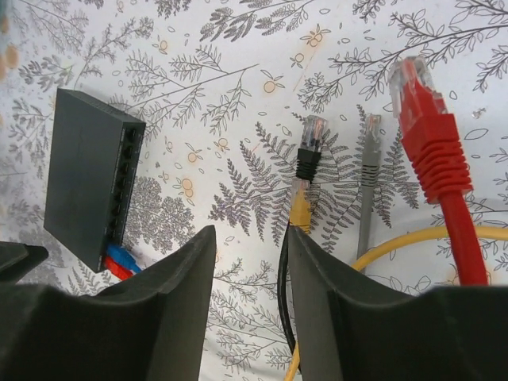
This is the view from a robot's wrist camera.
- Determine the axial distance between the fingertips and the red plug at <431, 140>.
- 0.6in
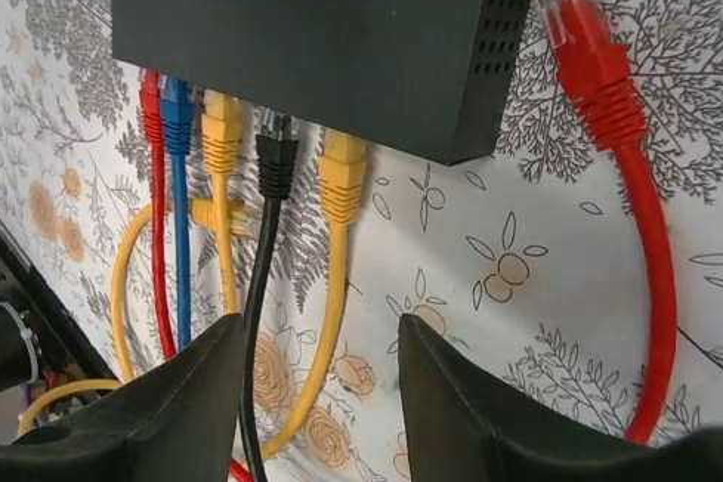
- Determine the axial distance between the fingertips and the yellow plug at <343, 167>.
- 2.1in
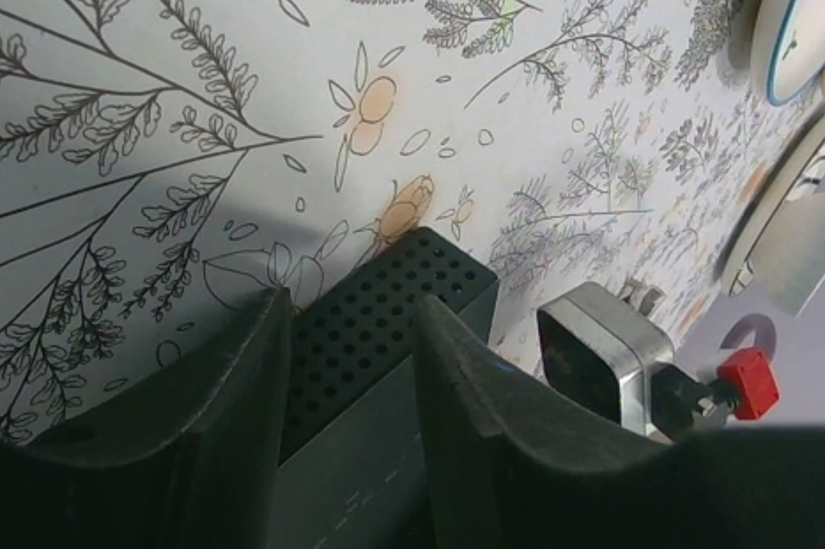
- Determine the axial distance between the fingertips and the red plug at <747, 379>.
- 0.6in
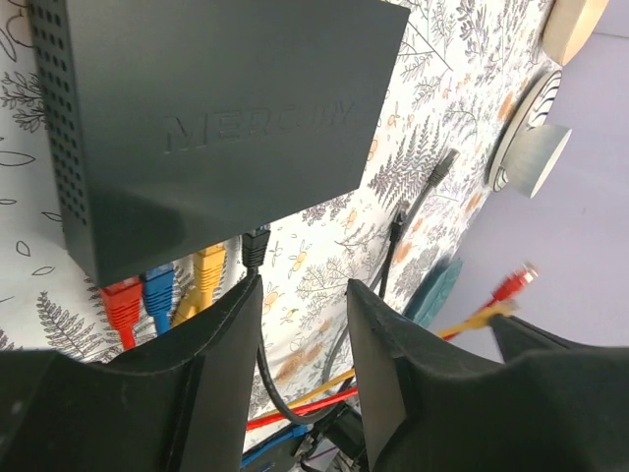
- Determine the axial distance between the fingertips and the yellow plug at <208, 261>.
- 0.9in
